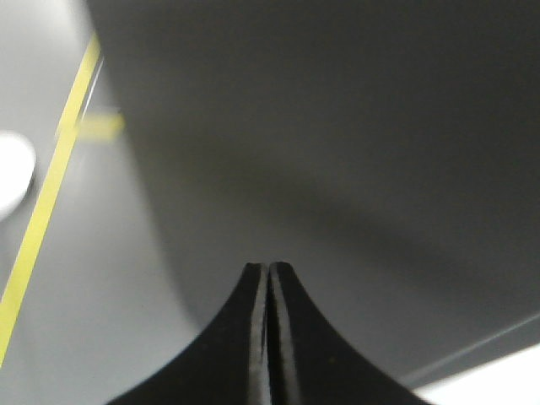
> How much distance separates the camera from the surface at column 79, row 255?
1.067 meters
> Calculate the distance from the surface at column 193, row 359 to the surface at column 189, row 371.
0.004 meters
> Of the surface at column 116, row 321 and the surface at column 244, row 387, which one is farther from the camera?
the surface at column 116, row 321
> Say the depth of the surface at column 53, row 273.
1.039 meters
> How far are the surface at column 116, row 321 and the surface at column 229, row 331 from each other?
1.030 meters
